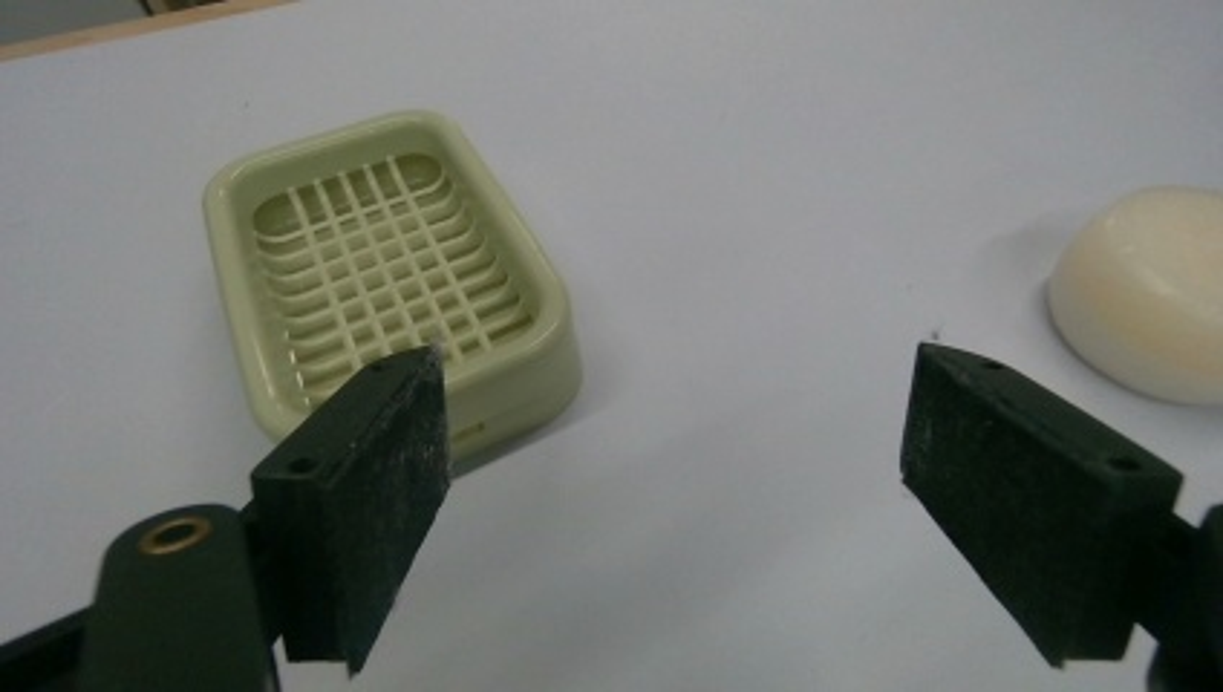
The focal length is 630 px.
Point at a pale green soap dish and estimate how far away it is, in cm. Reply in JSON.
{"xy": [379, 260], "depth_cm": 19.8}
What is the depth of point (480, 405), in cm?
16.3
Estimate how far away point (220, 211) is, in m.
0.192
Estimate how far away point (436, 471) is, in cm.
9.2
